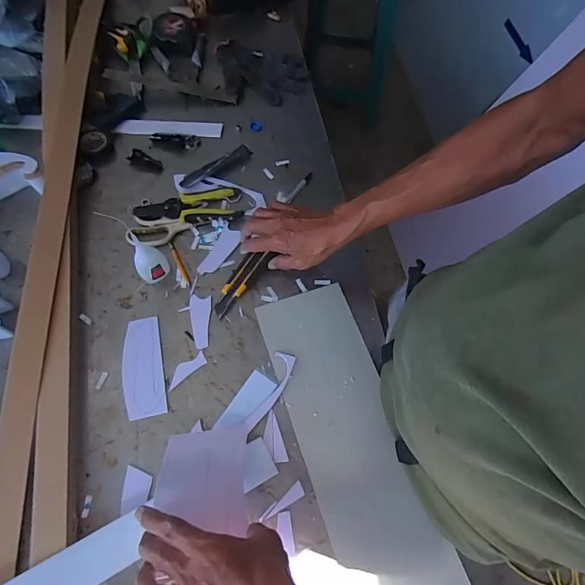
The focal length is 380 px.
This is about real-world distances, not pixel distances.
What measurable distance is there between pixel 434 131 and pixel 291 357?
1581mm

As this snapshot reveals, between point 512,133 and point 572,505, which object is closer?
point 572,505

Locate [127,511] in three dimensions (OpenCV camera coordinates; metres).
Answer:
(-0.199, 0.265, 0.457)

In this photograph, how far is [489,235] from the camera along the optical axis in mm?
1026

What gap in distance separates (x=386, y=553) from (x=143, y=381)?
37.9cm

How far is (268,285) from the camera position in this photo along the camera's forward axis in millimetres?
591

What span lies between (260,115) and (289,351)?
476mm

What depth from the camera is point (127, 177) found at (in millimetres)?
669

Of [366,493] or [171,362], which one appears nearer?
[366,493]

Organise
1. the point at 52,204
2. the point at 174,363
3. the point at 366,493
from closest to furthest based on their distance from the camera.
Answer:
1. the point at 366,493
2. the point at 174,363
3. the point at 52,204

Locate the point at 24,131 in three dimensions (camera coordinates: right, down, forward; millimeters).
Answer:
(-496, -297, 700)

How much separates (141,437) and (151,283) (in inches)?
8.73

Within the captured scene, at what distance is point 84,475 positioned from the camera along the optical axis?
18.83 inches

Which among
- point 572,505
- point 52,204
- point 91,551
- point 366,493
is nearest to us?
point 572,505

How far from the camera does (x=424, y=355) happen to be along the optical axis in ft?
1.12

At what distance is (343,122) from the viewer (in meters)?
1.69

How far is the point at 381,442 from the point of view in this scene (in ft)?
1.68

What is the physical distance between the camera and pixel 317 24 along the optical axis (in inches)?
61.82

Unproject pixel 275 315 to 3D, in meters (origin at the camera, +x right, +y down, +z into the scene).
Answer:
(-0.025, 0.035, 0.570)

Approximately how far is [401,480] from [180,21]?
921 mm

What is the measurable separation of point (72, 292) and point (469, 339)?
1.778ft

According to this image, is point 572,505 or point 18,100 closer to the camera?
point 572,505

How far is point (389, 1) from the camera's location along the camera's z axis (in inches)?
53.01
